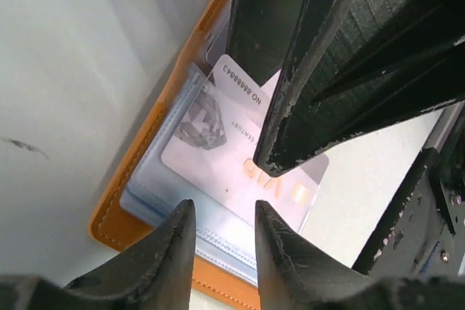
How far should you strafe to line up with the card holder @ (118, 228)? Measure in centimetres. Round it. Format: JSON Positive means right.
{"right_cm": -4}
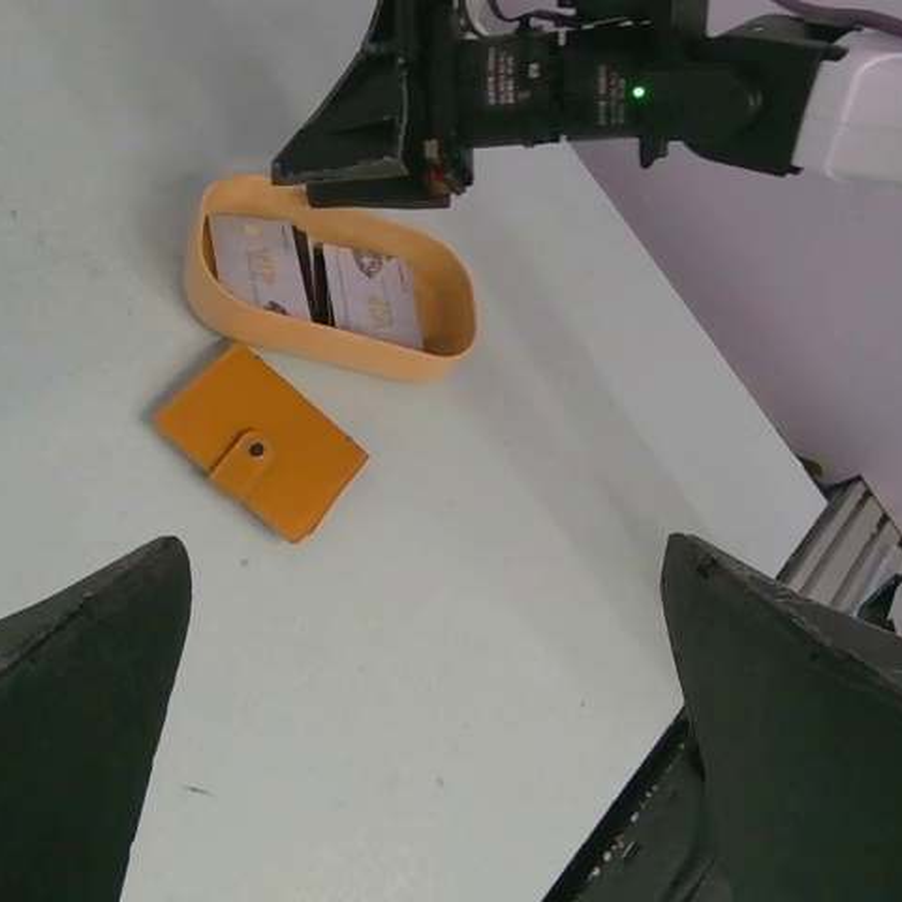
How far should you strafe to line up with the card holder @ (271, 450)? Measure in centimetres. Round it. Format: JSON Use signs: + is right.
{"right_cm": -9}
